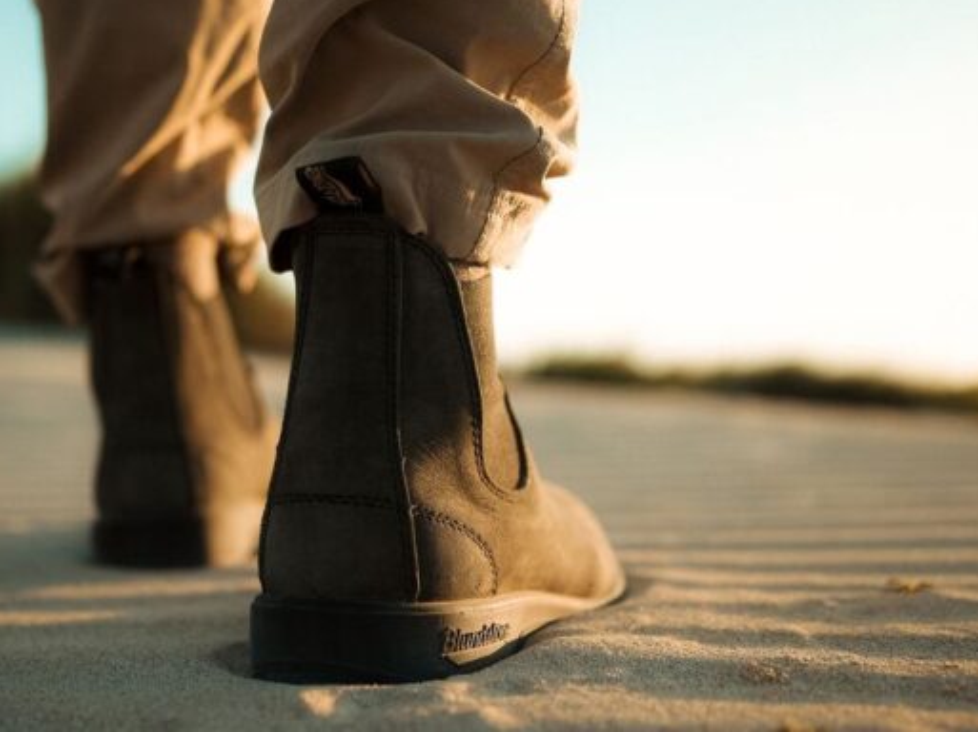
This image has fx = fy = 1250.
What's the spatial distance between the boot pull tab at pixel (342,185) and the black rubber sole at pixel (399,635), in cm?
17.1 cm
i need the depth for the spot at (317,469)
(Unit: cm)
48.7 cm
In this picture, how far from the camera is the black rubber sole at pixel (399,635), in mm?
468 mm
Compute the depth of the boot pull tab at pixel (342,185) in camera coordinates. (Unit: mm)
474 mm
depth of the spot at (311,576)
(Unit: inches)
18.9 in
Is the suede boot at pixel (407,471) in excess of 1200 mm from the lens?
no
